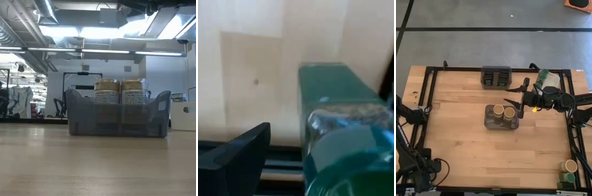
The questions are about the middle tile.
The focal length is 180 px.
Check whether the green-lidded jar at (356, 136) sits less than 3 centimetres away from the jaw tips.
no

